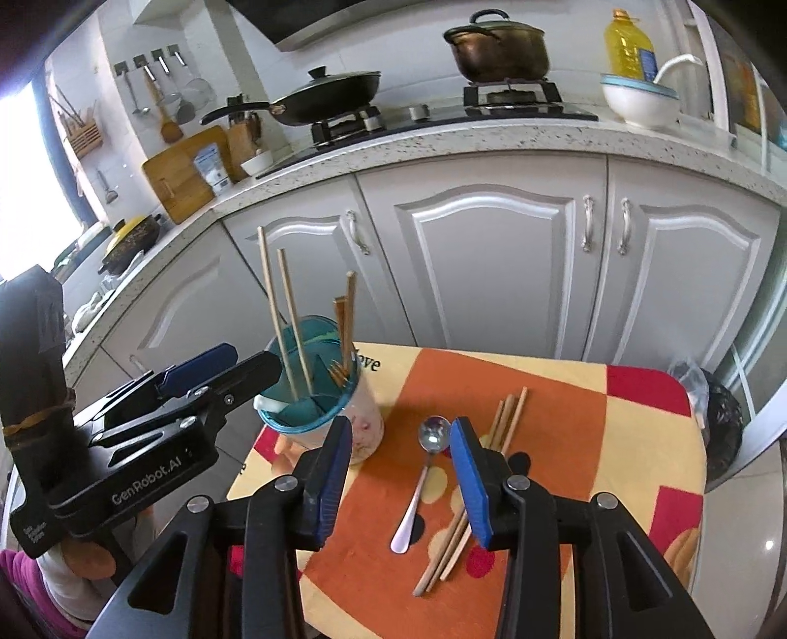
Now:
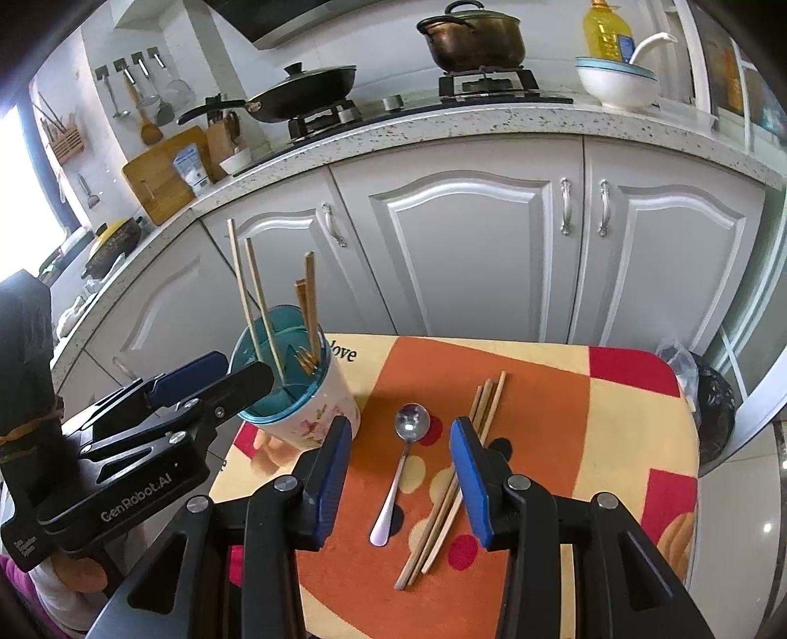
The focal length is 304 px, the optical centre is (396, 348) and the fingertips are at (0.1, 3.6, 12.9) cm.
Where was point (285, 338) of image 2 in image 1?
[313, 347]
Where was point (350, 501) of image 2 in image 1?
[371, 509]
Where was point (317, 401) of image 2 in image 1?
[347, 413]
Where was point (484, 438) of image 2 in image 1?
[505, 451]
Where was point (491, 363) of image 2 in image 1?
[513, 379]
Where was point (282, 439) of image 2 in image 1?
[305, 446]
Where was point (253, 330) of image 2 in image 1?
[281, 339]
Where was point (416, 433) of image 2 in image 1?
[440, 445]
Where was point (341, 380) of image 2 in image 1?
[369, 392]
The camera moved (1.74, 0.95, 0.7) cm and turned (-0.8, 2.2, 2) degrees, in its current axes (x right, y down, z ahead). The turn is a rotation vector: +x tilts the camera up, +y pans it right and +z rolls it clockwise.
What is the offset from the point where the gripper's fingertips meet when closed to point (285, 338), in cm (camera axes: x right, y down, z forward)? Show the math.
Same point in image 1: (313, 347)
Lens distortion: too large to triangulate
Depth ≈ 32.7 cm
Right of the camera ≈ -12.5 cm
Down from the camera ≈ -1.1 cm
From the fingertips = (right, down, depth) − fingertips = (-12.5, -1.1, 32.7) − (0.1, 3.6, 12.9) = (-12.6, -4.7, 19.8) cm
If I closed now, would that point be between the fingertips? no
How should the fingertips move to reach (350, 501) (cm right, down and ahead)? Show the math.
Same point in image 1: (371, 509)
Lens distortion: too large to triangulate
Depth ≈ 29.5 cm
Right of the camera ≈ -4.9 cm
Down from the camera ≈ 16.5 cm
From the fingertips = (right, down, depth) − fingertips = (-4.9, 16.5, 29.5) − (0.1, 3.6, 12.9) = (-5.0, 12.9, 16.6) cm
If I closed now, would that point be between the fingertips? no
